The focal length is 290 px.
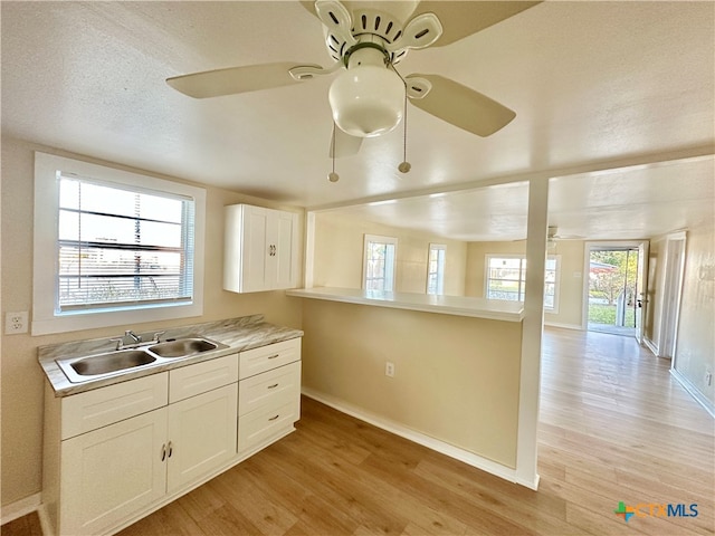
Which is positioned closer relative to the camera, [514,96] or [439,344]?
[514,96]

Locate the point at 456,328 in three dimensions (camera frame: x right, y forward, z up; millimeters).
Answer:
(816, 2387, -502)

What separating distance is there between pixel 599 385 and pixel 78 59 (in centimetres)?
540

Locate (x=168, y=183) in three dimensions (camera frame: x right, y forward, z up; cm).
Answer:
(-152, 233, 68)

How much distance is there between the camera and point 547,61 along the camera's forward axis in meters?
0.93

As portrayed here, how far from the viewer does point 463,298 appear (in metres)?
2.63

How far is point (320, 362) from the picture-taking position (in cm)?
334

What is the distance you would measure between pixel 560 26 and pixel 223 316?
292 cm

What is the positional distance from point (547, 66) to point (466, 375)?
208 centimetres

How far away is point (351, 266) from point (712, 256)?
4.47 metres

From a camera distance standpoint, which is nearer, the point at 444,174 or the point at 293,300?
the point at 444,174

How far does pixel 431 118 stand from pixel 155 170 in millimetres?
2070

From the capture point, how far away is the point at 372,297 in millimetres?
2752

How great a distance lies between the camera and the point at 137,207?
224 centimetres

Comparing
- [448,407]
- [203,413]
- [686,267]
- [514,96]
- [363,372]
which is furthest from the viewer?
[686,267]

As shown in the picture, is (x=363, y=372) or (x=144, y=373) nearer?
(x=144, y=373)

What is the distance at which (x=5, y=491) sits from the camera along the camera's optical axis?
1.68m

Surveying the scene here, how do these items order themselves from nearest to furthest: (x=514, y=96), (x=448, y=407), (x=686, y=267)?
(x=514, y=96) → (x=448, y=407) → (x=686, y=267)

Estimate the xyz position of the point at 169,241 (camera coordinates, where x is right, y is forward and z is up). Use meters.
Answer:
(-1.58, 2.43, 0.22)

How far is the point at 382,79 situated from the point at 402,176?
1635 millimetres

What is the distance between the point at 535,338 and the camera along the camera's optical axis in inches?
78.5

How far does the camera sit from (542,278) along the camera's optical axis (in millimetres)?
1978

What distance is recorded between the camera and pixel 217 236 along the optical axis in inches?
106
